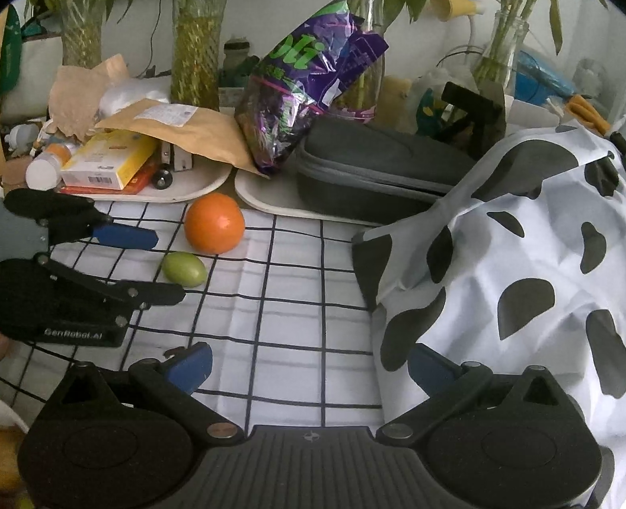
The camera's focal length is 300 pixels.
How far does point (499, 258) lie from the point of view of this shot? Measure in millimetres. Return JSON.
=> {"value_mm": 166}
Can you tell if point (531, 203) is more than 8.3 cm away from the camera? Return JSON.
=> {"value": true}
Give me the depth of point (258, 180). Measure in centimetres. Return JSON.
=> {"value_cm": 31.6}
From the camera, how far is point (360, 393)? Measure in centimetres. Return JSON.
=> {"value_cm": 18.0}
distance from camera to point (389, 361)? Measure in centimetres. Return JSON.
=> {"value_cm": 17.6}
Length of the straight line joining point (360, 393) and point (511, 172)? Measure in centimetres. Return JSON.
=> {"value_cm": 19.7}
